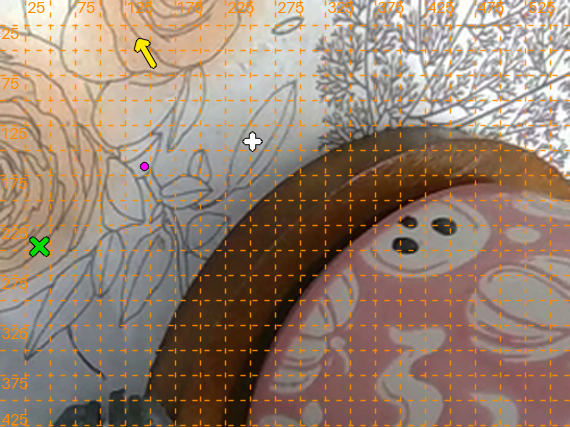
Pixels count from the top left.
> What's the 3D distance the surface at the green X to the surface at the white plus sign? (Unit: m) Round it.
Approximately 0.04 meters
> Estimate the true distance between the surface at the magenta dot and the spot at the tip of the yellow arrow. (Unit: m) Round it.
Approximately 0.02 meters
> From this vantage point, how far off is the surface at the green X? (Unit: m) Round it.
Approximately 0.13 meters
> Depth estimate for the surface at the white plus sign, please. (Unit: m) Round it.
Approximately 0.15 meters
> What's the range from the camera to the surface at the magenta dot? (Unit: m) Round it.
Approximately 0.14 meters
